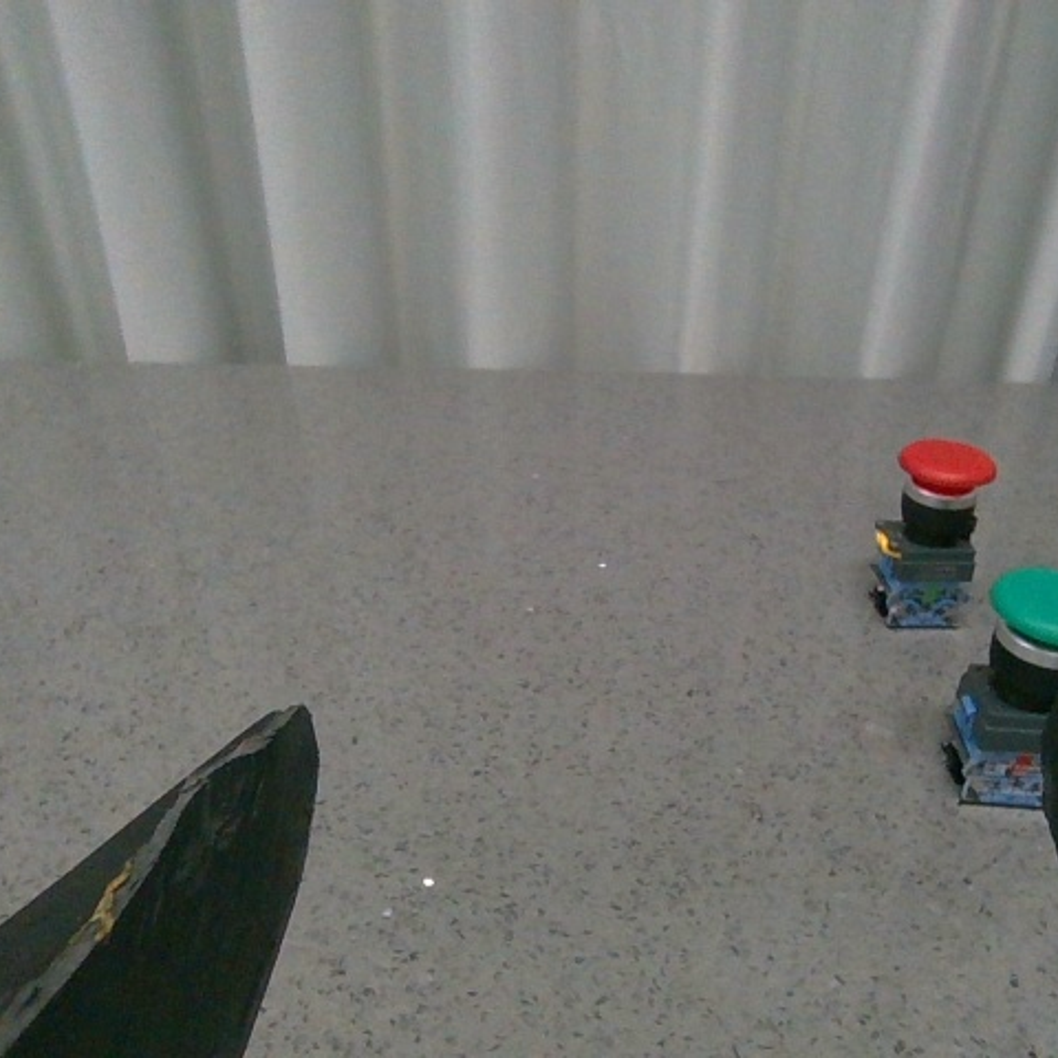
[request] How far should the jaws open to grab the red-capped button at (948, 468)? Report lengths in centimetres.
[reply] ~3.6 cm.
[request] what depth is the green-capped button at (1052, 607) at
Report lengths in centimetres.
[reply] ~26.5 cm.
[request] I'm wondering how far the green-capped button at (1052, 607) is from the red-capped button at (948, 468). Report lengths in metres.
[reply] ~0.096 m.
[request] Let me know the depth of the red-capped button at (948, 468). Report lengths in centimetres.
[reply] ~34.7 cm.
